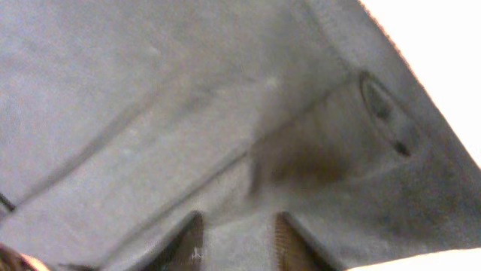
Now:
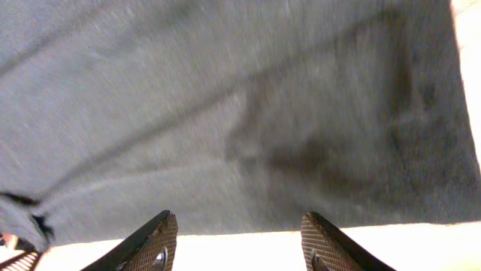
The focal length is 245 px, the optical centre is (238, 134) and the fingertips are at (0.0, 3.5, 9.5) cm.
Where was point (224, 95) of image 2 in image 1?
[239, 158]
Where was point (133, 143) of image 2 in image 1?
[172, 208]
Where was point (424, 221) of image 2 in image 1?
[451, 248]
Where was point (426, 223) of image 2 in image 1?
[454, 250]
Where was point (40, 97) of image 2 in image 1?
[93, 185]
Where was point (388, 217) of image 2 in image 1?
[415, 249]
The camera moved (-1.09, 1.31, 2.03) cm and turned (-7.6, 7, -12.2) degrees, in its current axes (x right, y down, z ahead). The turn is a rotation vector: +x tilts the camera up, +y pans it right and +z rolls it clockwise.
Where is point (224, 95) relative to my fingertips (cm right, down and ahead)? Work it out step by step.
Same point in image 1: (239, 158)
Lens distortion: small
With the camera's turn undone = (239, 158) rotated by (7.6, -7, 12.2) degrees = (208, 122)
Parallax in y = 122 - 95 = 27 px
Pixels from centre = 122 - 134 = -12 px
Depth = (focal length * move down - pixels from centre * move ahead) / parallax = (245 * 1.31 - (-12) * 2.03) / 27 = (320.95 - (-24.36)) / 27 = 345.31 / 27 = 12.8 cm
Right of the camera = (x - centre x) * depth / focal length = (224 - 238) * 12.8 / 245 = -0.7 cm
Down from the camera = (y - centre y) * depth / focal length = (95 - 134) * 12.8 / 245 = -2.0 cm
From the fingertips = (right, down, depth) - fingertips = (-0.7, -2.0, 12.8) - (0.0, 3.5, 9.5) = (-0.7, -5.5, 3.3) cm
Would closing now pinch that exact spot? no
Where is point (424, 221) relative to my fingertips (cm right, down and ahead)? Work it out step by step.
Same point in image 1: (451, 248)
Lens distortion: small
With the camera's turn undone = (451, 248) rotated by (7.6, -7, 12.2) degrees = (373, 236)
Parallax in x = 373 - 424 = -51 px
Pixels from centre = 373 - 238 = 135 px
Depth = (focal length * move right - pixels from centre * move ahead) / parallax = (245 * (-1.09) - 135 * 2.03) / (-51) = (-267.05 - 274.05) / (-51) = -541.1 / (-51) = 10.6 cm
Right of the camera: about 8.2 cm
Down from the camera: about 3.8 cm
From the fingertips = (right, down, depth) - fingertips = (8.2, 3.8, 10.6) - (0.0, 3.5, 9.5) = (8.2, 0.3, 1.1) cm
Would closing now pinch that exact spot? no
